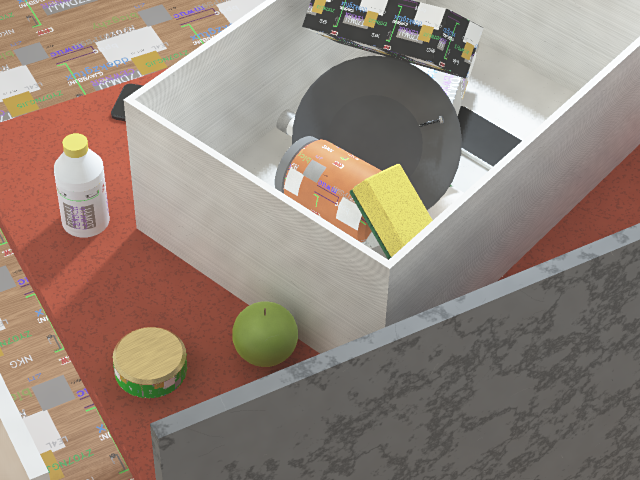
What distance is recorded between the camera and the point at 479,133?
2037 millimetres

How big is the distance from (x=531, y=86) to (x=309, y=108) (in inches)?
16.23

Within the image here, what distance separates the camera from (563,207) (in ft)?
6.33

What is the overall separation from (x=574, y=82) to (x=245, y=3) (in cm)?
137.3

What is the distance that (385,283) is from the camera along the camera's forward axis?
1.61 meters

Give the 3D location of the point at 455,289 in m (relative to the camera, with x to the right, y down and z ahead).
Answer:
(0.160, 0.058, 1.771)

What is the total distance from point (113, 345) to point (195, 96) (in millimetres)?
325

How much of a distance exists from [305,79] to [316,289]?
17.21 inches

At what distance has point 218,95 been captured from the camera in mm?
1898

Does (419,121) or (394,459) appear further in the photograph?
(419,121)

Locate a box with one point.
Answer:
(399, 31)

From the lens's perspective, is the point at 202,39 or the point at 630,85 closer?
the point at 630,85

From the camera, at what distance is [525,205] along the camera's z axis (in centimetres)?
181.4

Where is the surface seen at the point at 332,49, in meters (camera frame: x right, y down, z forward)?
(0.017, -0.262, 2.065)

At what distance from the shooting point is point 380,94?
6.170ft

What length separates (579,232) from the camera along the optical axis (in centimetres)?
193.1

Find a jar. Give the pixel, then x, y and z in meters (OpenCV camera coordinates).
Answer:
(326, 184), at (0.007, -0.064, 1.729)

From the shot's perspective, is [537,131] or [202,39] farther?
[202,39]

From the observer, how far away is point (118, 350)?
174.0 centimetres
